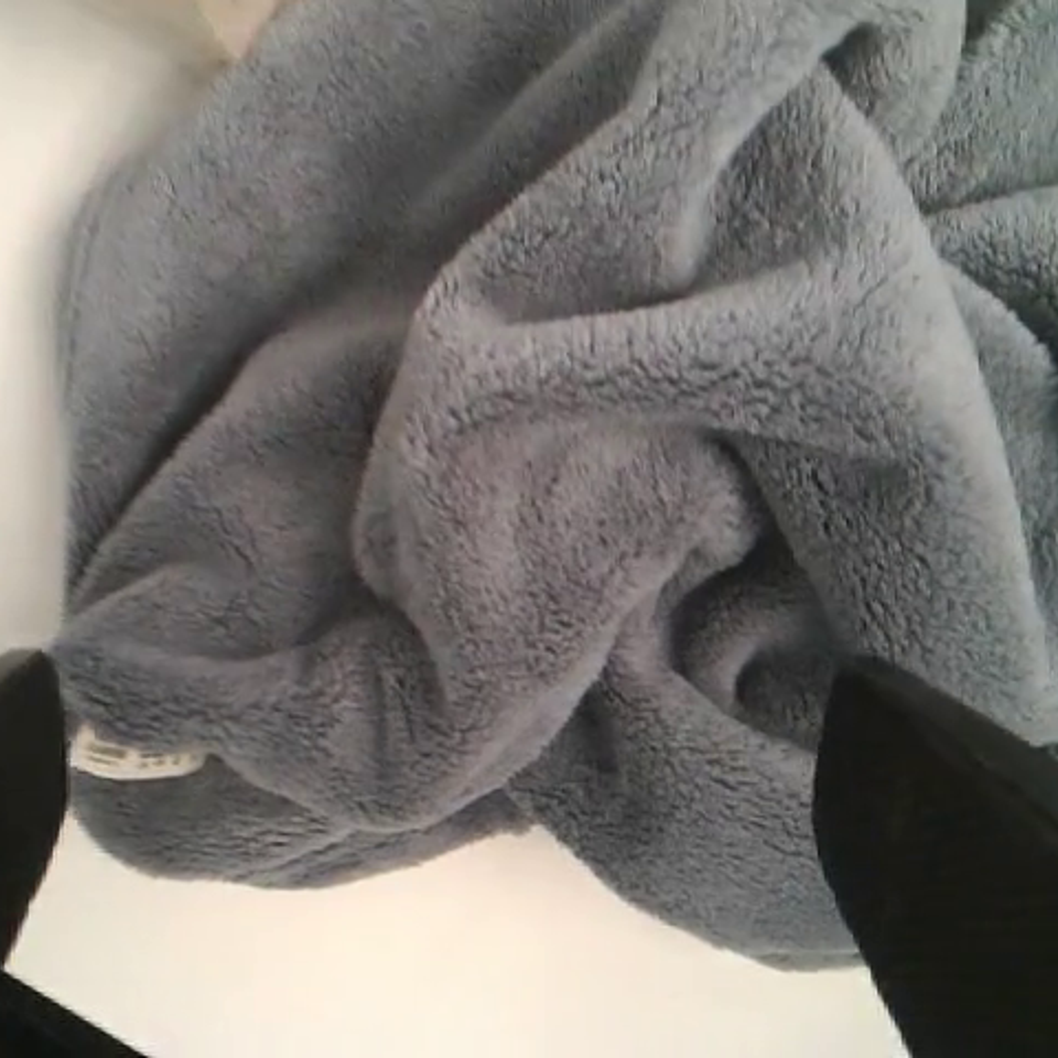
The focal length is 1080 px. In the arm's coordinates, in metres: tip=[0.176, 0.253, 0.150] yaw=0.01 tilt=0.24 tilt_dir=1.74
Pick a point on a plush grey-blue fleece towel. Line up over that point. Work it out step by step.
Plush grey-blue fleece towel: pixel (565, 373)
Where the gripper would land: (444, 627)
Gap right in the image ≈ 0.018 m
Gap up in the image ≈ 0.045 m
Image right, in the arm's axes = (cos(yaw), sin(yaw)) = (cos(0.01), sin(0.01)) = (1.000, 0.010)
Image up, in the arm's axes = (-sin(yaw), cos(yaw)) = (-0.010, 1.000)
Move = gap right × image right + gap up × image up = 0.018 × (1.000, 0.010) + 0.045 × (-0.010, 1.000) = (0.018, 0.045) m
New position = tip + move = (0.176, 0.253) + (0.018, 0.045) = (0.194, 0.298) m
Length of the move = √(0.018² + 0.045²) = 0.048 m
Lined up to begin with (within 0.02 m)? 0.048 ≥ 0.02, so no
